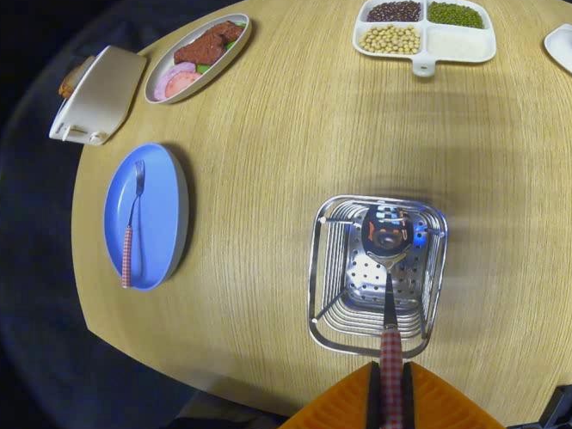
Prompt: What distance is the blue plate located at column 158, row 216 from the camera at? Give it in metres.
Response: 0.361 m.

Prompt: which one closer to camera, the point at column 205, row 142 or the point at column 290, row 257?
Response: The point at column 290, row 257.

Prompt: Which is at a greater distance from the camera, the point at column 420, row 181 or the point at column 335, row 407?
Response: The point at column 420, row 181.

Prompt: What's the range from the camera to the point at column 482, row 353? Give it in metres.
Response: 0.199 m.

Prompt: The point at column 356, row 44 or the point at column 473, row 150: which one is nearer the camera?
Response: The point at column 473, row 150.

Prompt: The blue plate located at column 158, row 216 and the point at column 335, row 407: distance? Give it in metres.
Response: 0.347 m.

